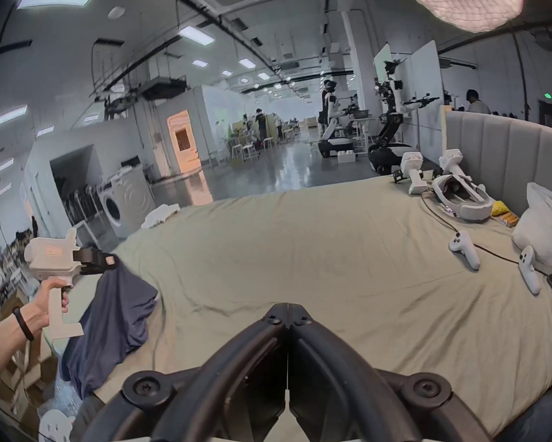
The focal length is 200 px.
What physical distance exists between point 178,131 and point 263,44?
4.836 m

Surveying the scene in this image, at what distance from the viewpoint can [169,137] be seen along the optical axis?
21.877 feet

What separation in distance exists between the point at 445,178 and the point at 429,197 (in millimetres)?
112

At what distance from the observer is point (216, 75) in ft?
20.182

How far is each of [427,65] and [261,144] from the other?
5.709 metres

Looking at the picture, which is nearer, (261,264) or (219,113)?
(261,264)

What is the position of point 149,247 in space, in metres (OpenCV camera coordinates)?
(-0.635, 0.132, 0.888)

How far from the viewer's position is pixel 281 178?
3.387m

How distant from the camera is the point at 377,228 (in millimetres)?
611

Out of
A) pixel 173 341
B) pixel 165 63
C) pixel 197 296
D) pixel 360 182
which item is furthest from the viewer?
pixel 165 63

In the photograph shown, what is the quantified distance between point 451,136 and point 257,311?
3.980 feet

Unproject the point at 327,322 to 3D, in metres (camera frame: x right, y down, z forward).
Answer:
(0.102, 0.206, 0.368)

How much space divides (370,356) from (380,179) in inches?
37.59

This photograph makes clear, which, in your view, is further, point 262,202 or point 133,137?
point 133,137

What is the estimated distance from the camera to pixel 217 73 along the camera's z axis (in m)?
6.101

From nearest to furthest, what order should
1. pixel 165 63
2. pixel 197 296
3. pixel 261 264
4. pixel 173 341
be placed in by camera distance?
pixel 173 341
pixel 197 296
pixel 261 264
pixel 165 63

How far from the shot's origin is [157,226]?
1132 mm

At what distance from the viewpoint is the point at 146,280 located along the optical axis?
2.073 feet

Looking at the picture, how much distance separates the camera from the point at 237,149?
21.508ft

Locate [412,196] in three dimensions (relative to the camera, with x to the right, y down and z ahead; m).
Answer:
(0.591, -0.103, 0.740)

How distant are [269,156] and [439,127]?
4.520m

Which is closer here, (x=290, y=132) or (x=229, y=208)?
(x=229, y=208)

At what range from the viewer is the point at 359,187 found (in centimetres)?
96.4
